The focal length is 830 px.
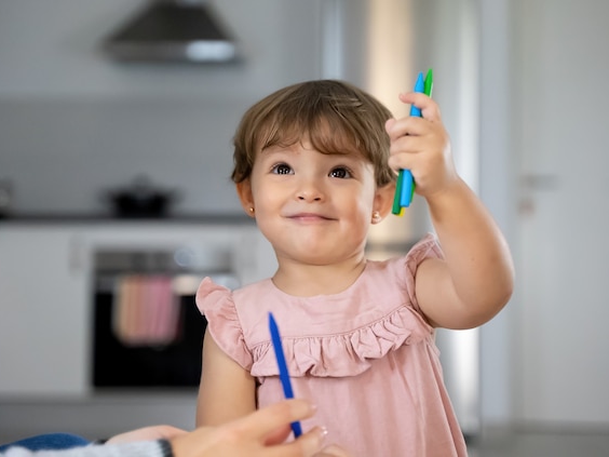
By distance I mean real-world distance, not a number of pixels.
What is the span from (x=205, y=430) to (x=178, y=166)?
3913 mm

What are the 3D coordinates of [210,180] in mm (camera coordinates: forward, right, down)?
(4396, -497, -250)

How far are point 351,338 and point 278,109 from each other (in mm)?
307

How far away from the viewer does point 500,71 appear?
374cm

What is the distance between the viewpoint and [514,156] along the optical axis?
3781 millimetres

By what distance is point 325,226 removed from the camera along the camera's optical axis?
102cm

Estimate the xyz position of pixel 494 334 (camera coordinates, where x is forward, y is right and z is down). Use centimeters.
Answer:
(369, 84, 47)

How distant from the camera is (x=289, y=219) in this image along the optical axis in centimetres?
103

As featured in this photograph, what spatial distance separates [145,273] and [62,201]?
1057 mm

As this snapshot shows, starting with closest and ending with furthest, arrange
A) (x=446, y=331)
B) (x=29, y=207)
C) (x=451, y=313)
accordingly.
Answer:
(x=451, y=313), (x=446, y=331), (x=29, y=207)

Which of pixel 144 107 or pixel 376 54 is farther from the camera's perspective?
pixel 144 107

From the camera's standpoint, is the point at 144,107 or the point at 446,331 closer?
the point at 446,331

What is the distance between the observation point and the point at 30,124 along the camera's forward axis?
14.5 ft

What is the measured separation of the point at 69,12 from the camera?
14.6ft

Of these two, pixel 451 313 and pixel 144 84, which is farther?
pixel 144 84

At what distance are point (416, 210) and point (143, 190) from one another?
4.64 ft

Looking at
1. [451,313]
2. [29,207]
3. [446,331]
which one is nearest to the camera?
[451,313]

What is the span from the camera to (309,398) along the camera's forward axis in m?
0.99

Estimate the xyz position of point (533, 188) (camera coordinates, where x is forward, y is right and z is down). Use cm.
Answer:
(381, 105, -18)

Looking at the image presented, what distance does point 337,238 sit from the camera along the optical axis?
1.03 metres

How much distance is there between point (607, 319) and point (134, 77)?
8.74 feet

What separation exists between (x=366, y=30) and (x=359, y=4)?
12cm

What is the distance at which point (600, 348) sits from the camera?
3.78m
